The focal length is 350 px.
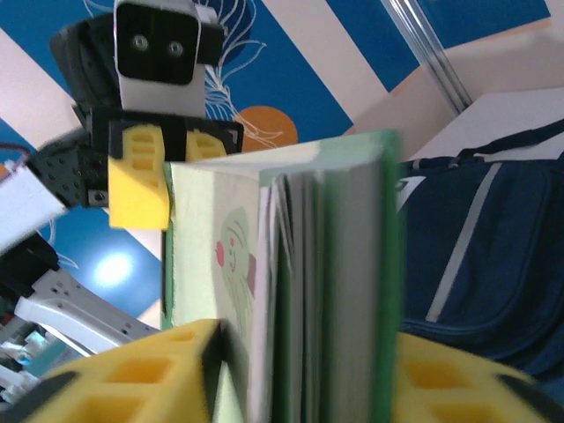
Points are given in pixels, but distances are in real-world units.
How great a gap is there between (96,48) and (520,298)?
14.93 inches

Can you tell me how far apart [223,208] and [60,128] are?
72.9cm

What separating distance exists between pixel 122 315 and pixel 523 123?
710 millimetres

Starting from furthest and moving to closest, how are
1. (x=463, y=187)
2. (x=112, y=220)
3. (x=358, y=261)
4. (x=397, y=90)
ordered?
(x=397, y=90) → (x=463, y=187) → (x=112, y=220) → (x=358, y=261)

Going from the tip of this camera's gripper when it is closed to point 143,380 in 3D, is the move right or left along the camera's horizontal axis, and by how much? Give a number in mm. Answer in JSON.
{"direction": "left", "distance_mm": 29}

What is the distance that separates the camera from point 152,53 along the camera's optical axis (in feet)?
0.64

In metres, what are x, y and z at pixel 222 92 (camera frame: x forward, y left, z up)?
(0.719, 0.120, 0.247)

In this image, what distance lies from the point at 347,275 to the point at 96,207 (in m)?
0.21

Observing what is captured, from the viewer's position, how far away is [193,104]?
0.730 ft

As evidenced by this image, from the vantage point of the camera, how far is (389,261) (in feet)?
0.18

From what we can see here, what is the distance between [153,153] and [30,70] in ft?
2.11

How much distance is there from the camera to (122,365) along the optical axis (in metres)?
0.07

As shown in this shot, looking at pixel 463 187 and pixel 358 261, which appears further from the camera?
pixel 463 187

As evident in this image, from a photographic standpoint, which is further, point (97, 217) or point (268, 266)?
point (97, 217)

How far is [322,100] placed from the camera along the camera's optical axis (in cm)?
76.7

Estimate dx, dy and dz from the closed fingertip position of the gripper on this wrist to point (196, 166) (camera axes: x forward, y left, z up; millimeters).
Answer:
(21, 29, 48)

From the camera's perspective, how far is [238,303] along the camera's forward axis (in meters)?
0.07

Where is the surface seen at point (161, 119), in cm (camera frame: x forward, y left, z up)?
(21.1, 7.2, 5.6)

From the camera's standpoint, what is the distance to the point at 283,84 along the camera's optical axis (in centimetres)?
74.1

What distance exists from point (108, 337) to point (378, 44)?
2.482ft

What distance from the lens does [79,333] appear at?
42.8cm

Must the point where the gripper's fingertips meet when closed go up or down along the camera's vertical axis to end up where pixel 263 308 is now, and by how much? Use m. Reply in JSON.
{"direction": "up", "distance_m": 0.018}

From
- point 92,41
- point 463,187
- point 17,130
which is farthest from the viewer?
point 17,130

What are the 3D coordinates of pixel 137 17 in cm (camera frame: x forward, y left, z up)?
(18.3, 7.6, 10.4)

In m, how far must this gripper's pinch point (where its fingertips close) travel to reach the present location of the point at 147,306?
0.78

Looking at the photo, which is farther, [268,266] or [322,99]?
[322,99]

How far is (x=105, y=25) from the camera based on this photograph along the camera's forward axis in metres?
0.24
